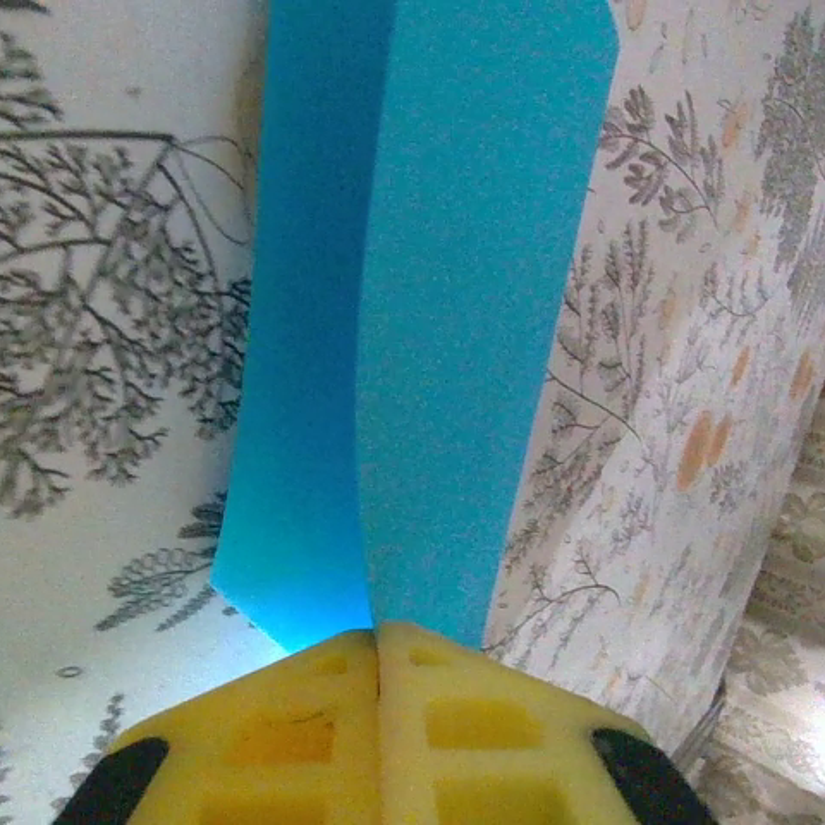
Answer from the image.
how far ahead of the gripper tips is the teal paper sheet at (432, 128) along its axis 0.029 metres.
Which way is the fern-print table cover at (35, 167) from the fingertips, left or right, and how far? Left: 0.036 metres.
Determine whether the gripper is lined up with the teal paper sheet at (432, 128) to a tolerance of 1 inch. Nope.
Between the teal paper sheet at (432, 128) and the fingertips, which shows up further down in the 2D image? The fingertips.
